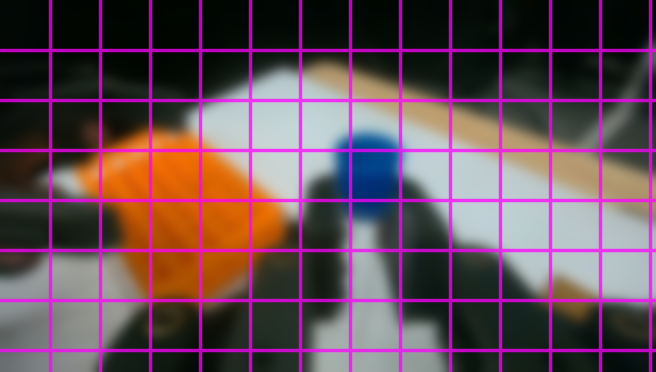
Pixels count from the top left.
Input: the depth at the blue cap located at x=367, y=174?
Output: About 0.069 meters
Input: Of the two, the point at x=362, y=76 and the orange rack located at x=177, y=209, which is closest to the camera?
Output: The orange rack located at x=177, y=209
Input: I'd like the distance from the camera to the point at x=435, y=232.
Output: About 0.073 meters
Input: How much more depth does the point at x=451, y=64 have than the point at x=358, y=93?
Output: About 0.927 meters
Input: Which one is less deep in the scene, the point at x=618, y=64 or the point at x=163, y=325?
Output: The point at x=163, y=325
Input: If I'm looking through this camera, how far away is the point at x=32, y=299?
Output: About 0.312 meters
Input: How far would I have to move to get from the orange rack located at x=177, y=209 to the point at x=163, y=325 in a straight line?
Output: About 0.276 meters
